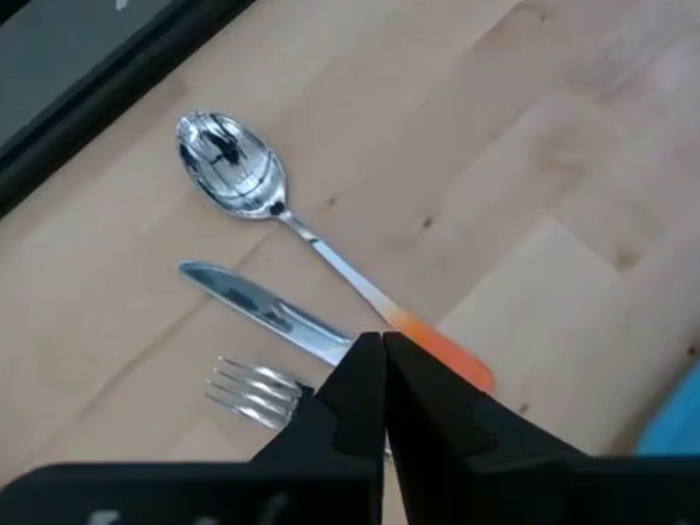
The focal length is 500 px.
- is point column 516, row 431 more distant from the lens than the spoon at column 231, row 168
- No
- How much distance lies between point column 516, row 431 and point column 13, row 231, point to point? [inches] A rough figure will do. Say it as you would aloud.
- Eleven inches
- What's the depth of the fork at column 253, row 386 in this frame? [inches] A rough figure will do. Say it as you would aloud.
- Ten inches
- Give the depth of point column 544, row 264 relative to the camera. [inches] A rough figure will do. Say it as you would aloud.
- Ten inches
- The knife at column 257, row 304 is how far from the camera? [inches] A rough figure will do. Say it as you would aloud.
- Ten inches
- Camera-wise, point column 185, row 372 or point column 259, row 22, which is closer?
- Point column 185, row 372
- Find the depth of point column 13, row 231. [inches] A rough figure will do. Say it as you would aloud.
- Ten inches
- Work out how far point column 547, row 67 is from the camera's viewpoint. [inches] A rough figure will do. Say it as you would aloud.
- Eleven inches
